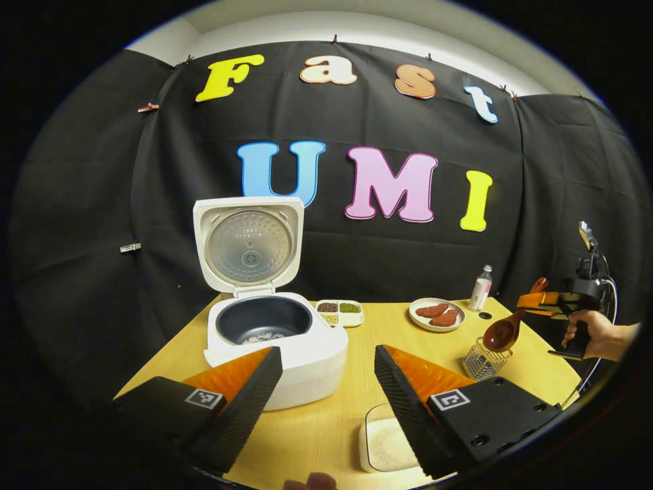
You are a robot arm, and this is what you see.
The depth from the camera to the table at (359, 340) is 51.9cm.
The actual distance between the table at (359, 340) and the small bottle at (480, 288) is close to 46.9cm.
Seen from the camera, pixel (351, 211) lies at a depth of 76.2cm.
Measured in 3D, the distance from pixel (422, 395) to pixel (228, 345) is 34.3cm.
